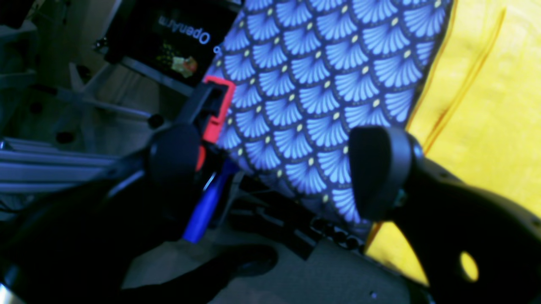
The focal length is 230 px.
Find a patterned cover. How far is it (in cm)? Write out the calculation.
Position in the image: (326, 59)
Edge pixels: (222, 47), (407, 118)
Size in pixels = √((407 - 222)² + (118 - 47)²) = 198 px
True size ≈ 16.4 cm
Depth = focal length × true size / size in pixels = 230 × 16.4 / 198 = 19.1 cm
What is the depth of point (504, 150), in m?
0.137
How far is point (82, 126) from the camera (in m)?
1.275
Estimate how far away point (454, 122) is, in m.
0.147
